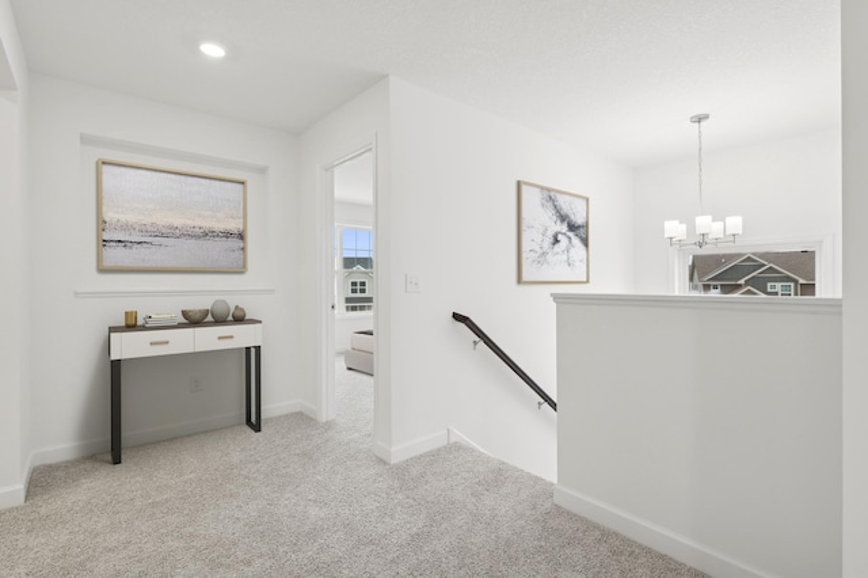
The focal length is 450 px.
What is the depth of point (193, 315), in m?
3.076
